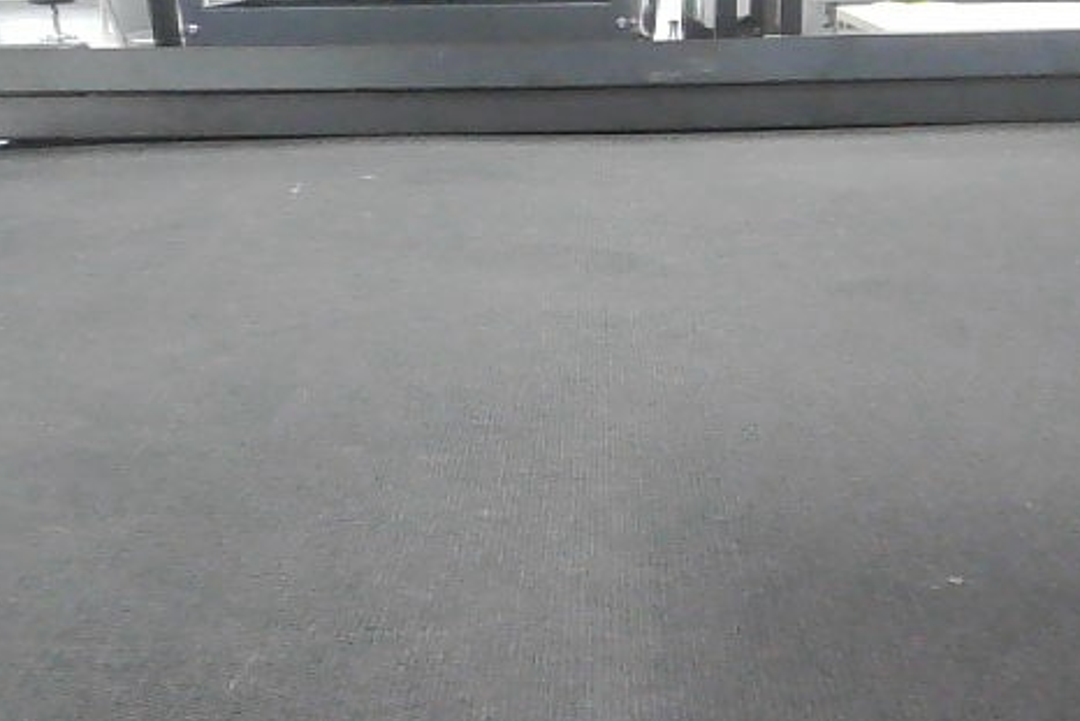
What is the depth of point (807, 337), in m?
0.553
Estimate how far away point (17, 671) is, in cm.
31.3
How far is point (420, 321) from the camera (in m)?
0.584
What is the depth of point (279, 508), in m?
0.399
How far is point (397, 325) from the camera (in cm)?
57.6
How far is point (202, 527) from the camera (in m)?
0.389
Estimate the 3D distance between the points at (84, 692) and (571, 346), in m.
0.296
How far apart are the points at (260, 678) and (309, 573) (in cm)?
5.6
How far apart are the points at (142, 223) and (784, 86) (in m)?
0.559
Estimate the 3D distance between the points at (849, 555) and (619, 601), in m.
0.079
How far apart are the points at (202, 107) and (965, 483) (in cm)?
87.0
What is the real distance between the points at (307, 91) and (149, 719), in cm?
85.4
